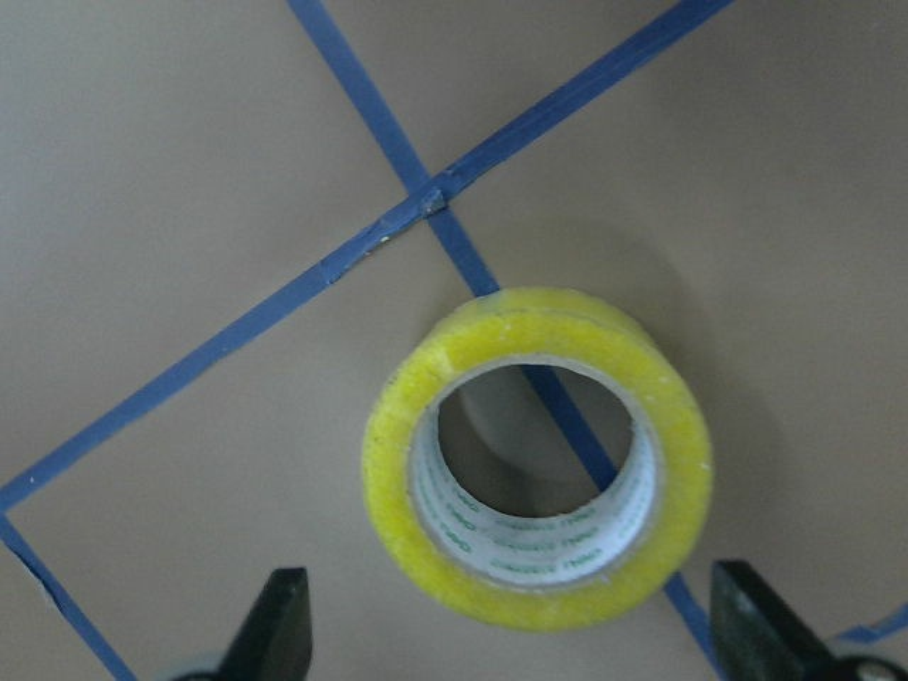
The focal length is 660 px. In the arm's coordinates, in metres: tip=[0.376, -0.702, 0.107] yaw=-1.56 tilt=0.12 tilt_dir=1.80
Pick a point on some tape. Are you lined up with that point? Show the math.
Tape: at (569, 571)
Where the gripper would land: (518, 448)
Gap right in the picture ~ 0.019 m
Gap up in the picture ~ -0.032 m
Picture right, in the arm's axes = (cos(yaw), sin(yaw)) = (cos(-1.56), sin(-1.56)) = (0.011, -1.000)
Picture up, in the arm's axes = (-sin(yaw), cos(yaw)) = (1.000, 0.011)
Move = gap right * picture right + gap up * picture up = 0.019 * (0.011, -1.000) + (-0.032) * (1.000, 0.011) = (-0.032, -0.019) m
Goal = tip + move = (0.376, -0.702) + (-0.032, -0.019) = (0.344, -0.721) m
Distance to move = sqrt((-0.032)**2 + (-0.019)**2) = 0.037 m
Lined up (within 0.02 m)? 0.037 >= 0.02, so no
